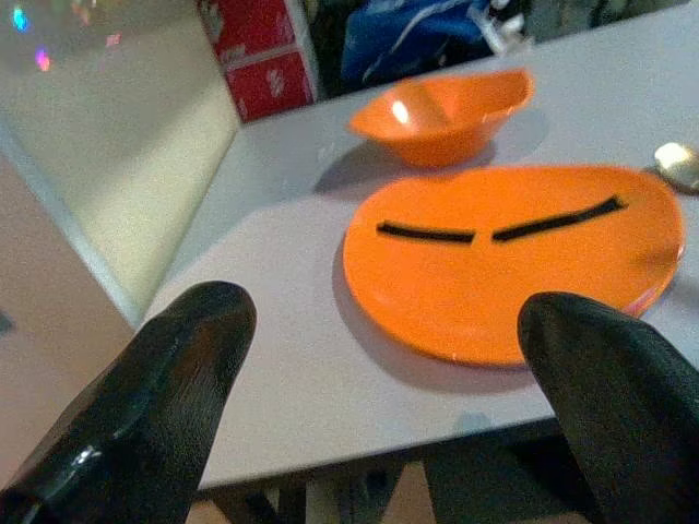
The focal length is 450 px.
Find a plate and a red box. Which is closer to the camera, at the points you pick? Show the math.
Plate: at (514, 255), depth ≈ 30.1 cm
Red box: at (257, 56), depth ≈ 79.2 cm
Compare the depths: 30.1 < 79.2
Answer: plate
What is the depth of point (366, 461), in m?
0.215
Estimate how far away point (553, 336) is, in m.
0.090
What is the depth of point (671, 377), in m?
0.063
